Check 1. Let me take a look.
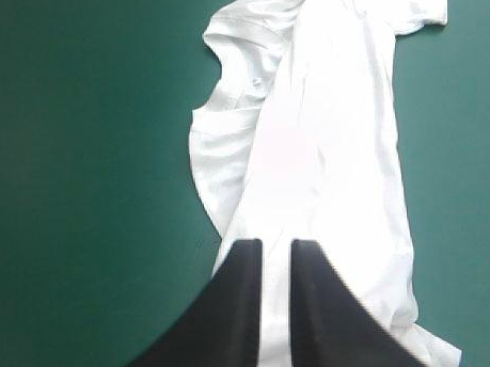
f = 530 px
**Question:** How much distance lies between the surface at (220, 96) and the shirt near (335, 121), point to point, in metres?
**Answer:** The 3D distance between the surface at (220, 96) and the shirt near (335, 121) comes to 0.120 m.

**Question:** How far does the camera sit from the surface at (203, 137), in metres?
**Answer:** Measured from the camera, the surface at (203, 137) is 0.512 m away.

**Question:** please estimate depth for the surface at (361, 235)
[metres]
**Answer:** The distance from the camera to the surface at (361, 235) is 0.456 m.

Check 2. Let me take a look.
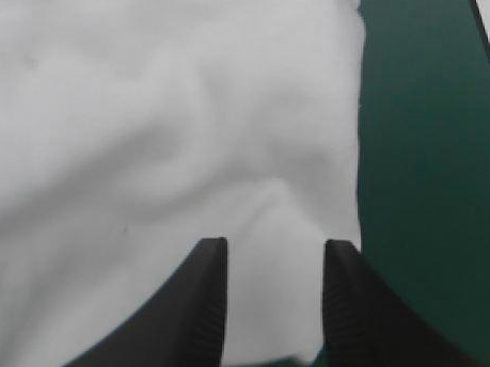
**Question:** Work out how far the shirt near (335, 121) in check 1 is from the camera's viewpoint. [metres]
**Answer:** Looking through the camera, the shirt near (335, 121) in check 1 is about 0.503 m away.

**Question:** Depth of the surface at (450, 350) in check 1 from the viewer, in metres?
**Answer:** Relative to the camera, the surface at (450, 350) in check 1 sits at a depth of 0.410 m.

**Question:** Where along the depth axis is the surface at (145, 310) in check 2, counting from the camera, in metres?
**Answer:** Looking through the camera, the surface at (145, 310) in check 2 is about 0.090 m away.

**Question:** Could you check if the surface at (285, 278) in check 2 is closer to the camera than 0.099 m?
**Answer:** No.

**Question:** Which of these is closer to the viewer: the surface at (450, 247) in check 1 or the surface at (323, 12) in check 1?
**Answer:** For the surface at (450, 247) in check 1 versus the surface at (323, 12) in check 1, closer to the camera is the surface at (450, 247) in check 1.

